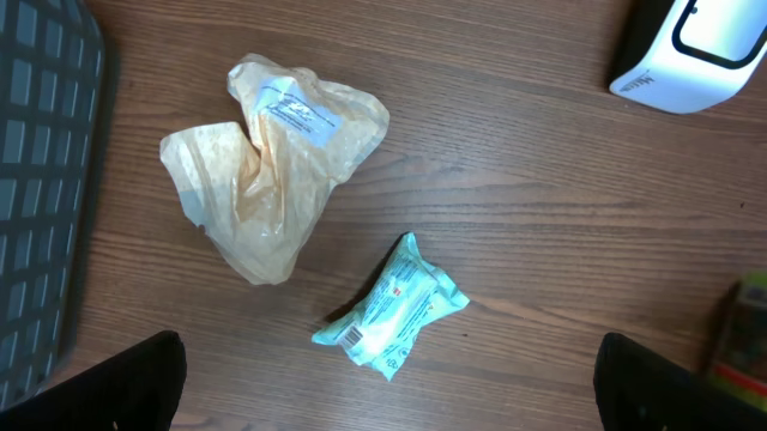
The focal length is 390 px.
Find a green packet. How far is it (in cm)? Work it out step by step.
Position in the image: (414, 297)
Endpoints: (352, 361), (437, 268)
Size in pixels = sqrt((437 - 352)^2 + (361 - 268)^2) = 126 px
Real size: about 11.3 cm
Distance from the camera = focal length * real size / size in pixels = 390 * 11.3 / 126 = 35.0 cm
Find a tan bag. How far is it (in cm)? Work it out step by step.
Position in the image: (254, 187)
Endpoints: (207, 235), (315, 75)
Size in pixels = sqrt((315 - 207)^2 + (235 - 75)^2) = 193 px
Real size: about 16.0 cm
Distance from the camera = focal length * real size / size in pixels = 390 * 16.0 / 193 = 32.3 cm
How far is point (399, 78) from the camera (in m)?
0.366
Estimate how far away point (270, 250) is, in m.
0.328
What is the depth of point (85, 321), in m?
0.364
